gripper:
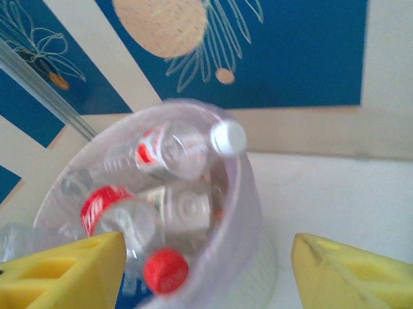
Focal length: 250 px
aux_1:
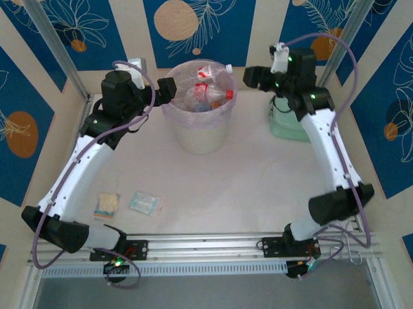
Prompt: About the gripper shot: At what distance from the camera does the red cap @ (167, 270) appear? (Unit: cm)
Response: Roughly 17.2 centimetres

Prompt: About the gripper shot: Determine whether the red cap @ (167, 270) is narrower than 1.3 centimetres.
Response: No

